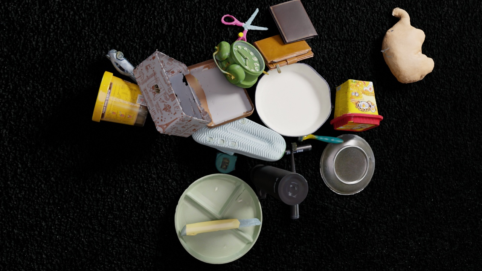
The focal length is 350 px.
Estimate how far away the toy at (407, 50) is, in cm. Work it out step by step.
Opposite edges: (393, 8), (420, 80)
True size across the line of sight: about 22.3 cm
Size in the image = sqrt((420 - 393)^2 + (80 - 8)^2) = 77 px
Depth = focal length * true size / size in the image = 350 * 22.3 / 77 = 101.4 cm
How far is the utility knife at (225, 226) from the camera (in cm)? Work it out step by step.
Opposite edges: (180, 231), (259, 219)
True size across the line of sight: about 20.1 cm
Size in the image = sqrt((259 - 180)^2 + (231 - 219)^2) = 80 px
Depth = focal length * true size / size in the image = 350 * 20.1 / 80 = 87.9 cm
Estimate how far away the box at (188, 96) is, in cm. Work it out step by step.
Opposite edges: (142, 93), (247, 93)
True size across the line of sight: about 25.5 cm
Size in the image = 247 - 142 = 105 px
Depth = focal length * true size / size in the image = 350 * 25.5 / 105 = 85.0 cm
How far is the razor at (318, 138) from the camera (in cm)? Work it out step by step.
Opposite edges: (299, 137), (343, 140)
True size across the line of sight: about 12.4 cm
Size in the image = sqrt((343 - 299)^2 + (140 - 137)^2) = 44 px
Depth = focal length * true size / size in the image = 350 * 12.4 / 44 = 98.6 cm
